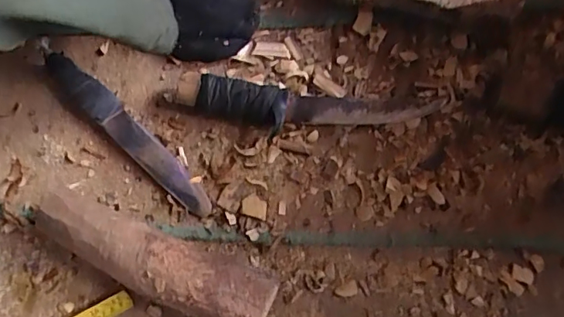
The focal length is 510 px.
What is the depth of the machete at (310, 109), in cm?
57.8
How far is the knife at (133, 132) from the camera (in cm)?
58.0
